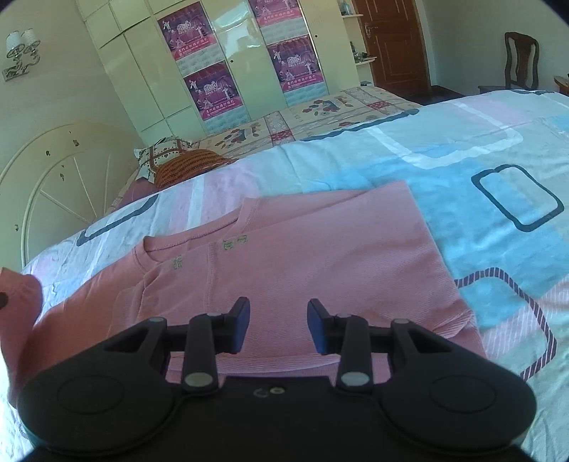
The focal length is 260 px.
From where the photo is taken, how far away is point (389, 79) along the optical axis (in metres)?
2.463

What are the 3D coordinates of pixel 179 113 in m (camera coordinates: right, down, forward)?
(-0.880, -1.139, 2.027)

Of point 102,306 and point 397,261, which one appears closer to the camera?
point 397,261

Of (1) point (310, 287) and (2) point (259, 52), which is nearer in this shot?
(1) point (310, 287)

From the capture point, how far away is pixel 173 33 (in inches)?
60.77

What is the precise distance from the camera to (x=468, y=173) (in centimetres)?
27.2

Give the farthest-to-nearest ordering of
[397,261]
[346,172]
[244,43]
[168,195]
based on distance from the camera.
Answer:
[244,43]
[168,195]
[346,172]
[397,261]

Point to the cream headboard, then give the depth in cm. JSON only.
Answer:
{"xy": [53, 185], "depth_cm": 95.8}

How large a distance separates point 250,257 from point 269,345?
10.5 cm

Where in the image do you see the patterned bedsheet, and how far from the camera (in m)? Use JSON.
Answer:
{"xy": [462, 171], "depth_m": 0.278}

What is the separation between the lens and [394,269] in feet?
0.701

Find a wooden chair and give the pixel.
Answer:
(521, 60)

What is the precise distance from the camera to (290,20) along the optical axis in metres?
1.648

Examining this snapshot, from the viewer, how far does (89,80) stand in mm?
1365

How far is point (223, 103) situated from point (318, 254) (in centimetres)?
223.0

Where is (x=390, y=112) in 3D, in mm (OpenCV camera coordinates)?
(575, -676, 1173)

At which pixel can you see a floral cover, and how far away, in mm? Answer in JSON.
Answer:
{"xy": [320, 110], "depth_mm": 1482}

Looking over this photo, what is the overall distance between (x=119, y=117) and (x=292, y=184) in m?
2.188

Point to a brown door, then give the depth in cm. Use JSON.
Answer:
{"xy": [391, 46], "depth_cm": 220.1}

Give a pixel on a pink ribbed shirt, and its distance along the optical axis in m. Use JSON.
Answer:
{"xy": [302, 256], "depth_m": 0.259}

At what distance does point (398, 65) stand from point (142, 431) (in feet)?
11.259

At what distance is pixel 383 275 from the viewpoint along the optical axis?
213mm

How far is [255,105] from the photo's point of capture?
2104 mm
